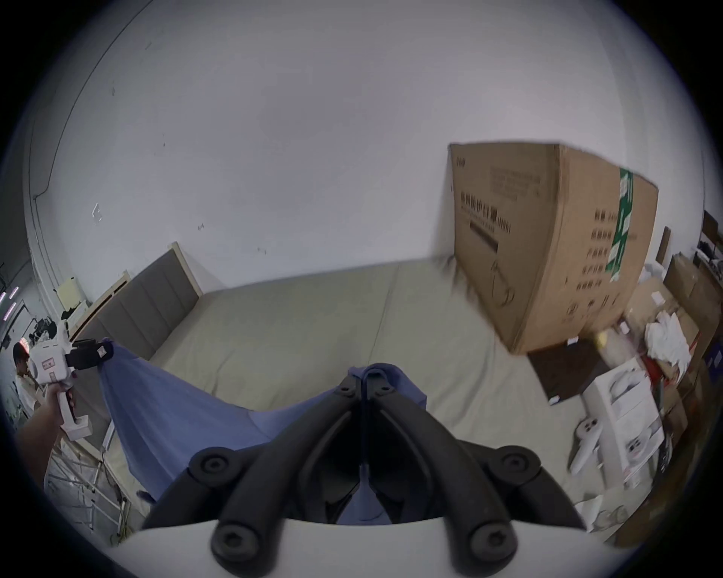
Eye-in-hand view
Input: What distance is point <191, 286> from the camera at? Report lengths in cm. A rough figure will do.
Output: 106 cm.
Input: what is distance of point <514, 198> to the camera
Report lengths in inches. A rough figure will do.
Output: 15 in.
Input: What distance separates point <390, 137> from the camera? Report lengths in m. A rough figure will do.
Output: 0.69 m.
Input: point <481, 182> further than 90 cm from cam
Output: No.
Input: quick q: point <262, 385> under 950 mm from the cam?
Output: Yes.
